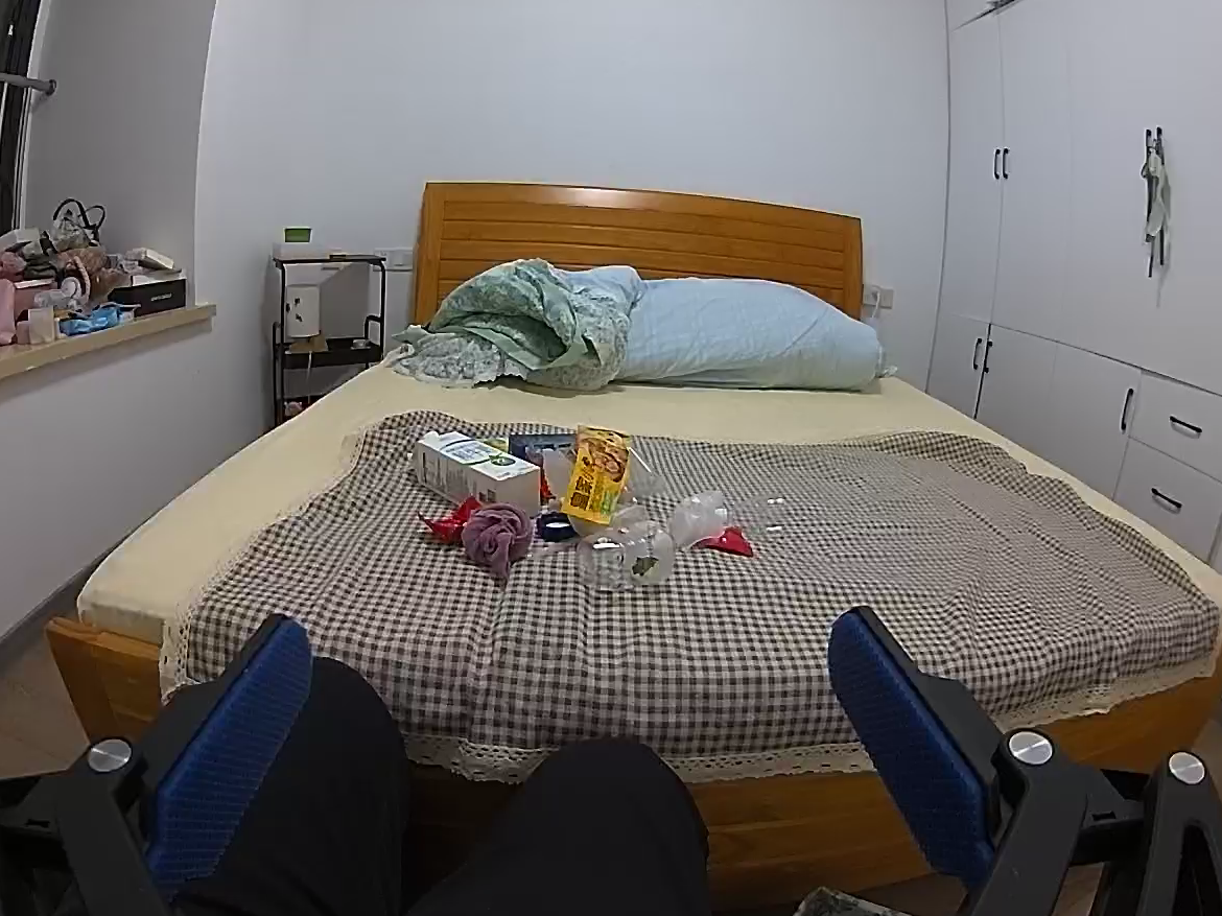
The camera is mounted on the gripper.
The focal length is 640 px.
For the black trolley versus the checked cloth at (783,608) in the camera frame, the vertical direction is up.
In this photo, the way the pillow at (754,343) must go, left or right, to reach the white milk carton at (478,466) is left.
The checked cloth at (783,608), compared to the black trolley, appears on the right side in the image.
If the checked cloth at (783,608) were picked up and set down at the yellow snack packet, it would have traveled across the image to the left.
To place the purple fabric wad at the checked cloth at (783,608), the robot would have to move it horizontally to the right in the image.
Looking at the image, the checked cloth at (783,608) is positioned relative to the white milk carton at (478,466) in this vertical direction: down.
